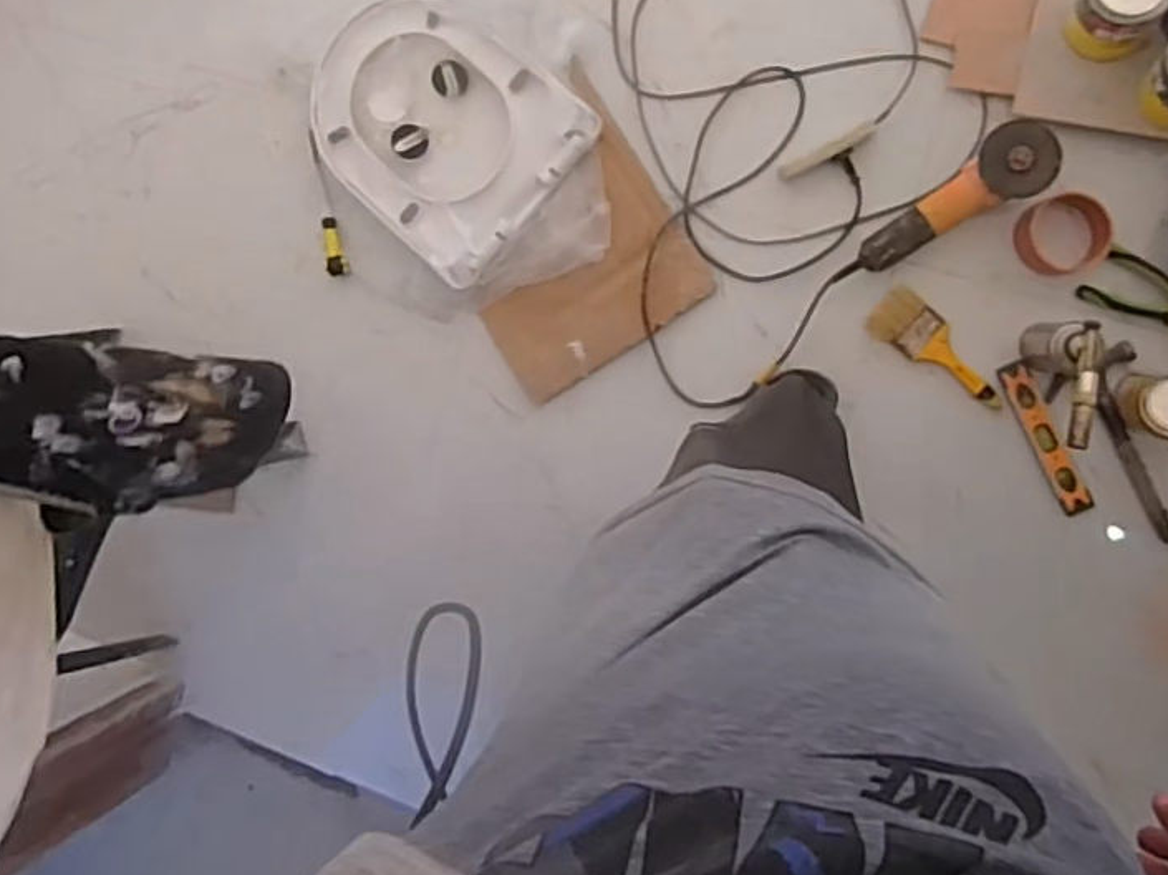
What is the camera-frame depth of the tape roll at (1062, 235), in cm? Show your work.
Opposite edges: (1011, 235), (1112, 235)
Real span parallel to the image plane ≈ 13.6 cm
Span in pixels = 1112 − 1011 = 101 px
Focal length ≈ 940 px
Distance from the camera = focal length × real span / span in pixels = 940 × 13.6 / 101 = 126.6 cm
